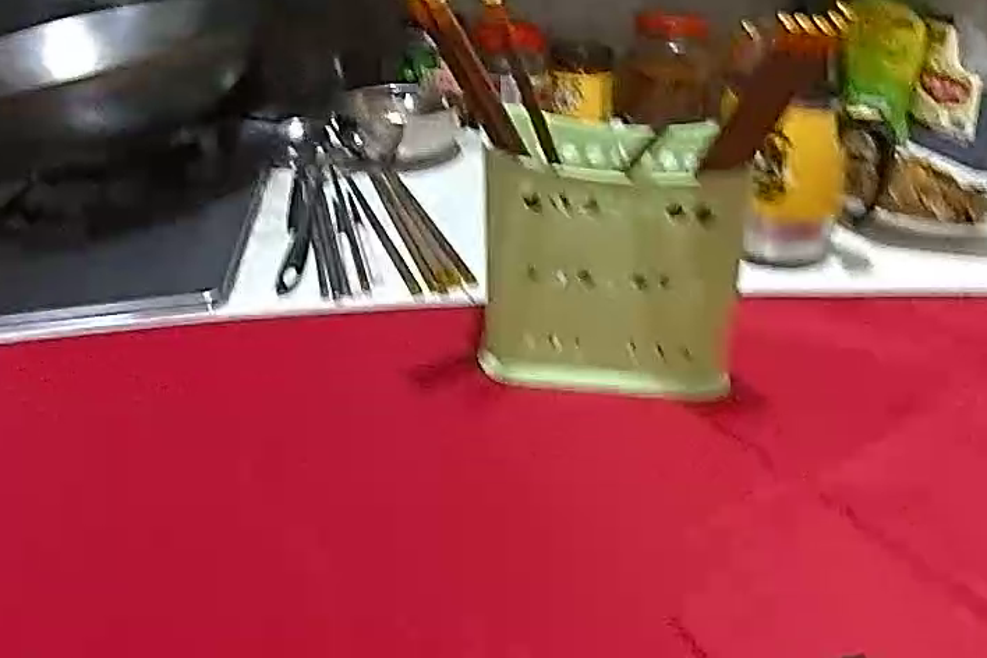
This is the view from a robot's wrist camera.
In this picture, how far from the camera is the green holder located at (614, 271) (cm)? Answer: 43.2cm
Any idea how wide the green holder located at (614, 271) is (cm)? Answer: 13.1cm
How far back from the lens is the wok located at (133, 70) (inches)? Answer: 21.1in
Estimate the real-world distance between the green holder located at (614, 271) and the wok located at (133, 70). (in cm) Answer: 36.9cm
